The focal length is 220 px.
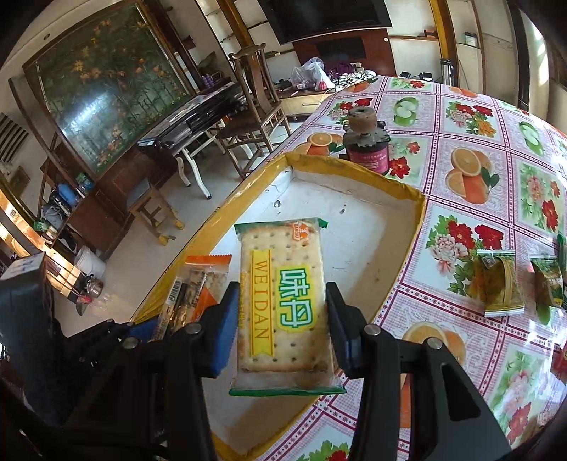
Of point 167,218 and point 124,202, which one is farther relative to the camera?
point 124,202

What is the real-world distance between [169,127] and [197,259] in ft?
4.870

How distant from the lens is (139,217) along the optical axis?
1474 mm

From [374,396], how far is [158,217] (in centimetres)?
221.2

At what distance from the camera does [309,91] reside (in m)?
1.824

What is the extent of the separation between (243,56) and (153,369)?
144.8 cm

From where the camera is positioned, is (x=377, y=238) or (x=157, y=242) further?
(x=157, y=242)

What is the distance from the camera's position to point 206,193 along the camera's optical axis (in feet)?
5.841

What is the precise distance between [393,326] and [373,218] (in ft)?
0.375

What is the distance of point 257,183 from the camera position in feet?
0.848

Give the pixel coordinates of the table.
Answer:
(495, 170)

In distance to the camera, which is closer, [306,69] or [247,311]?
[247,311]

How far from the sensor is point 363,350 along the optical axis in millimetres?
70

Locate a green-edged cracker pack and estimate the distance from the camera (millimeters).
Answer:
[283,301], 106 millimeters

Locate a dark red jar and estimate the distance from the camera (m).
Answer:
(366, 156), 0.232 m

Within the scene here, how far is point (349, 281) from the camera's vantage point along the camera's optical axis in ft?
0.622

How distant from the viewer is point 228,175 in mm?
1935

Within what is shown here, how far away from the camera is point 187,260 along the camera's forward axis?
0.173 m

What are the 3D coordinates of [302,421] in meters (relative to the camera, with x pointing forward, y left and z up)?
(0.126, -0.017, -0.149)

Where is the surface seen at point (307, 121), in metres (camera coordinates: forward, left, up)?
(0.413, -0.054, 0.237)
